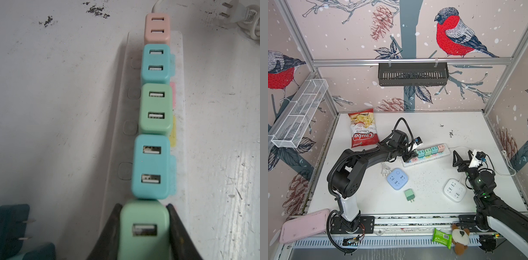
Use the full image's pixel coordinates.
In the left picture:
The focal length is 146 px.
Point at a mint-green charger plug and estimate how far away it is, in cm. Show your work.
Pixel: (144, 229)
Edge pixels: (120, 229), (169, 229)
Size in pixels = 169 − 120 = 49 px
Physical size ≈ 2.4 cm
Depth = focal length × physical size / size in pixels = 146 × 2.4 / 49 = 7.2 cm
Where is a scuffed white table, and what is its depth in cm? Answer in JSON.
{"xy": [26, 90], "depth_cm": 21.6}
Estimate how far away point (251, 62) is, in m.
0.222
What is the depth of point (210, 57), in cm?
22.9
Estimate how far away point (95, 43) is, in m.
0.246
